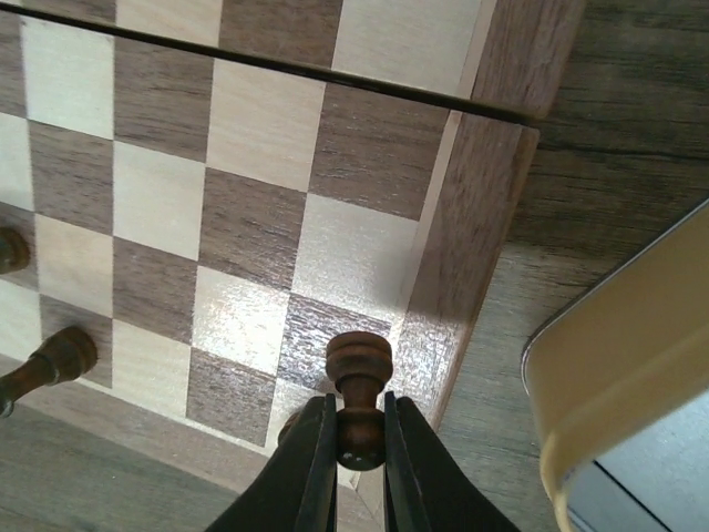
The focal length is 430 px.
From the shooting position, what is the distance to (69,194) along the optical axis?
13.5 cm

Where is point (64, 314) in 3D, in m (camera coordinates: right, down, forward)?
(-0.102, 0.017, 0.152)

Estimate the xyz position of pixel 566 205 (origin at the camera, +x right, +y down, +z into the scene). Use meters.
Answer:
(0.062, -0.017, 0.124)

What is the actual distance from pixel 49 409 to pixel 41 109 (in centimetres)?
11.5

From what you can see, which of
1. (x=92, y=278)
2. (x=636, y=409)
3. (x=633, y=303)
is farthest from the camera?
(x=92, y=278)

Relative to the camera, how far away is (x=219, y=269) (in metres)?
0.130

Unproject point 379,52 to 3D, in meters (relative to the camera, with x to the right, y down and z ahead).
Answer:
(0.006, -0.050, 0.101)

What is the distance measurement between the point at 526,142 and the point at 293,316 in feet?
0.256

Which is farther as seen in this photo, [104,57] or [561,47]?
[104,57]

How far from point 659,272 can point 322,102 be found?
0.095 m

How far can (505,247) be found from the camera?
0.432 feet

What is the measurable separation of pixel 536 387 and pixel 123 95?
0.143 meters

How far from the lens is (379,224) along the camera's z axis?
113 millimetres

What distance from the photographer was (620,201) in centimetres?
12.0

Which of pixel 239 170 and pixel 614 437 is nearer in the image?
pixel 614 437

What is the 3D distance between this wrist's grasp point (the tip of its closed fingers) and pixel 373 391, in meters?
0.007

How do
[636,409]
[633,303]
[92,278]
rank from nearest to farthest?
[636,409]
[633,303]
[92,278]

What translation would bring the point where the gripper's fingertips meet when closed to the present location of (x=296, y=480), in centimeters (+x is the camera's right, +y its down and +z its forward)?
(-0.9, -0.5, -3.7)

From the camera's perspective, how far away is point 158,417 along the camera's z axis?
155 mm

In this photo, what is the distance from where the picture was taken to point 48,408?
6.68 inches

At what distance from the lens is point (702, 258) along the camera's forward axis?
3.86 inches

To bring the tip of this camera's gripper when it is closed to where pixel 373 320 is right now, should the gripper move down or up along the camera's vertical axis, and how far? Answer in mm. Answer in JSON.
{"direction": "up", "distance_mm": 19}

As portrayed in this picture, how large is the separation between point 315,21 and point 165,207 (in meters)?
0.067

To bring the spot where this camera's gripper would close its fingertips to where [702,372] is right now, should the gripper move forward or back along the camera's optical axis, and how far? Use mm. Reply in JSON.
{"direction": "back", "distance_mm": 20}

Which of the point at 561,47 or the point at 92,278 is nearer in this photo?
the point at 561,47

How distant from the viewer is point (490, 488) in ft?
0.520
